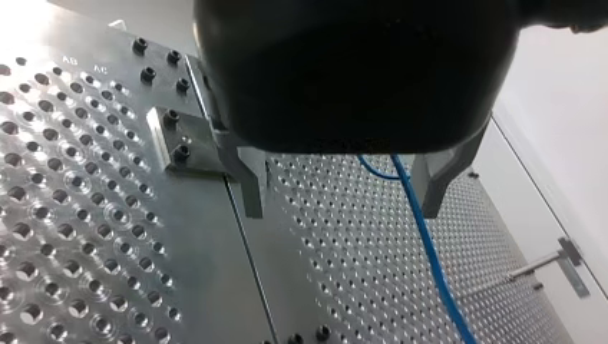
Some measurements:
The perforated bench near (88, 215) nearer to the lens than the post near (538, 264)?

Yes

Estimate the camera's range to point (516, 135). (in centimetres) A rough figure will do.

126 cm

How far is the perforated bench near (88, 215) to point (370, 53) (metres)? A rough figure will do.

0.21 m

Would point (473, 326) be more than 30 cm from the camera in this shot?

Yes

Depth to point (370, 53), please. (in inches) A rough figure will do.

3 in

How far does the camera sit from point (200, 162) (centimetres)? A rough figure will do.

31 cm

